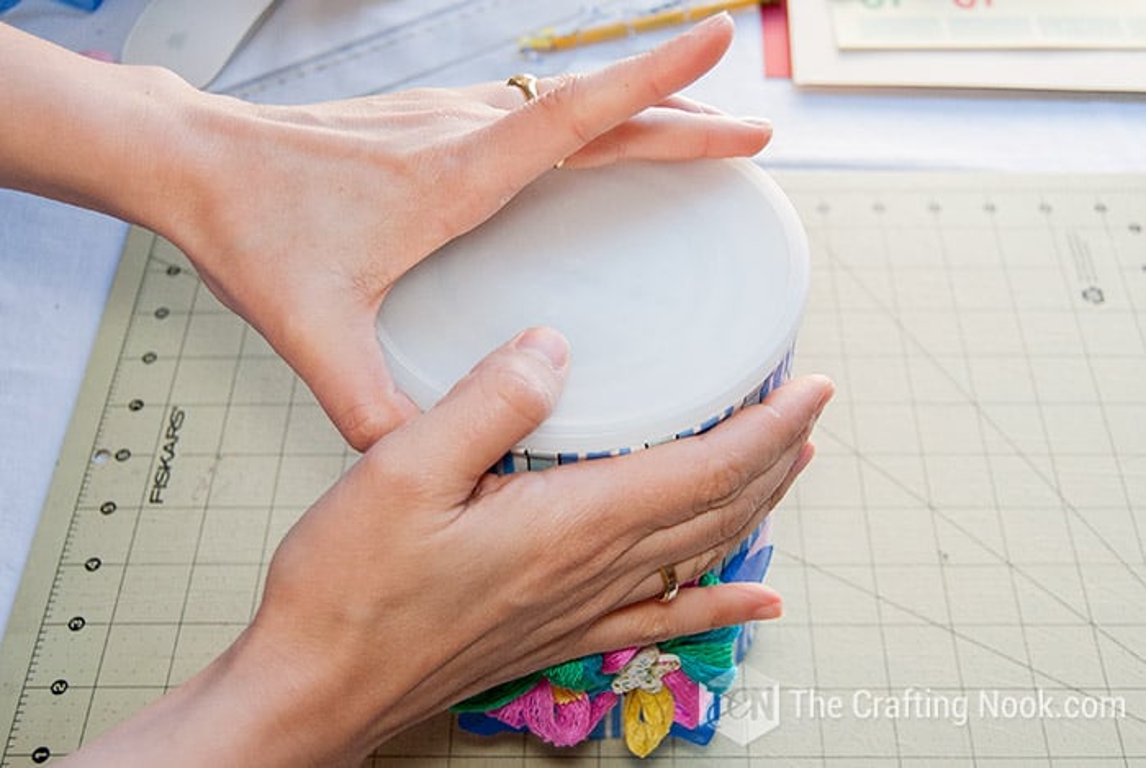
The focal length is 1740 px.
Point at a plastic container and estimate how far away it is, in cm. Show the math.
Location: (634, 367)
Edges: (585, 736), (634, 166)
Size in pixels = sqrt((634 - 585)^2 + (736 - 166)^2) = 572 px
Actual size: about 16.7 cm
Depth = focal length * actual size / size in pixels = 1740 * 16.7 / 572 = 50.8 cm
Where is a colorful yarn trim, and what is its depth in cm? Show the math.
Location: (624, 685)
Edges: (457, 711), (735, 662)
Size in pixels = sqrt((735 - 457)^2 + (711 - 662)^2) = 282 px
Actual size: about 9.0 cm
Depth = focal length * actual size / size in pixels = 1740 * 9.0 / 282 = 55.5 cm
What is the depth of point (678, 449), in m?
0.480
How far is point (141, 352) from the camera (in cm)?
69.6
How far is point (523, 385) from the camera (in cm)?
46.0
